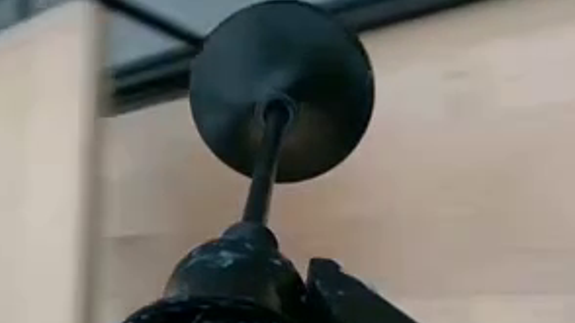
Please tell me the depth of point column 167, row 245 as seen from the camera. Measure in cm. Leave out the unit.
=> 45.2
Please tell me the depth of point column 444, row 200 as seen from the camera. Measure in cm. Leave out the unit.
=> 35.3
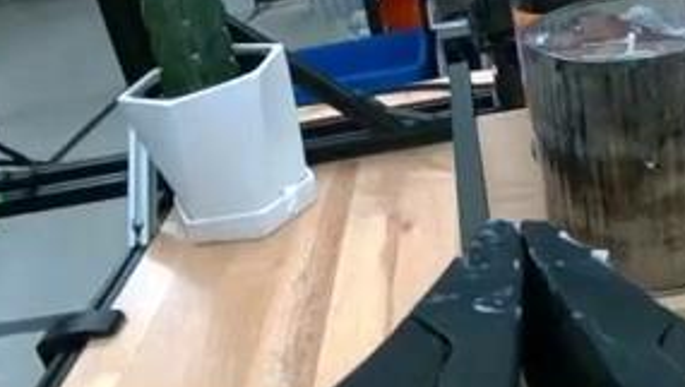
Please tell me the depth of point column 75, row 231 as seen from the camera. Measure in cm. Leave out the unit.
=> 296.5
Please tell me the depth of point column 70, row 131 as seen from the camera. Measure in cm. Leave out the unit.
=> 363.4
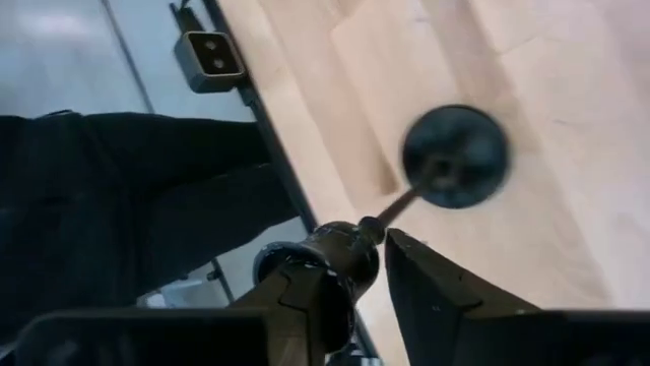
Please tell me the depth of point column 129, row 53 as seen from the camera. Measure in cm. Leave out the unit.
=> 152.5
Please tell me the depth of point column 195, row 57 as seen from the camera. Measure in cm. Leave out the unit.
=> 26.2
